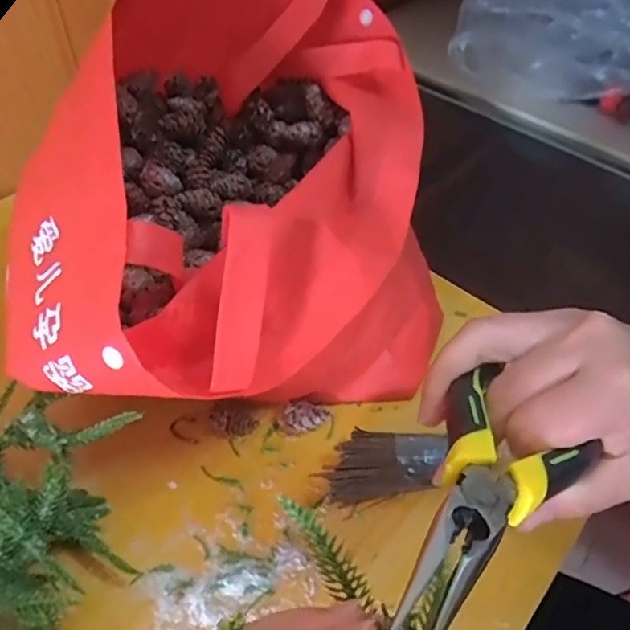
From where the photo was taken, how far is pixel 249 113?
1.586ft

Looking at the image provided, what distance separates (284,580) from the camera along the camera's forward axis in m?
0.350

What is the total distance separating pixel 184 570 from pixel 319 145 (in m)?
0.333

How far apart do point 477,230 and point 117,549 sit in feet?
2.495

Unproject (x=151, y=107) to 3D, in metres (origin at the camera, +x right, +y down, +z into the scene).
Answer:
(-0.134, -0.171, 0.484)

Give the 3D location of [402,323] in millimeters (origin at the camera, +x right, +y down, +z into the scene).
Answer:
(64, 6, 412)

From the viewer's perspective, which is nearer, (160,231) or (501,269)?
(160,231)

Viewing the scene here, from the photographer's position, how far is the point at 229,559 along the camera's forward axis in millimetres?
357

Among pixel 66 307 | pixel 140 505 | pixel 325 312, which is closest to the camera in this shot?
pixel 66 307

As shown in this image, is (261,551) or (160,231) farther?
(261,551)

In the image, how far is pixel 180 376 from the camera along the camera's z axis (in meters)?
0.336

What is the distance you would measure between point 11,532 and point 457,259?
893 mm

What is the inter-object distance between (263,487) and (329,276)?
0.509ft

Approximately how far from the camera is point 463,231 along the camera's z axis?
96.6 centimetres

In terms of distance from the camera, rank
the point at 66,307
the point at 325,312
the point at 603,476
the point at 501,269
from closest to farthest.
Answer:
the point at 603,476 < the point at 66,307 < the point at 325,312 < the point at 501,269

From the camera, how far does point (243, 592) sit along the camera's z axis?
0.344 metres

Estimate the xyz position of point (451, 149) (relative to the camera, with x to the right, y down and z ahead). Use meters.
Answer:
(0.188, -0.227, 0.792)

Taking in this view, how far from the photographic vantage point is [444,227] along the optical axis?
3.291ft

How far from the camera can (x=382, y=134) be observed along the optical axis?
0.409 m

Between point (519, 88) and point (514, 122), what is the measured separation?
49 mm

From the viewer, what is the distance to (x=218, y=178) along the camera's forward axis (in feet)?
1.580

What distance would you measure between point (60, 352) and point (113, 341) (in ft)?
0.145

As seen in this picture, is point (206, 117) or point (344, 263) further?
point (206, 117)
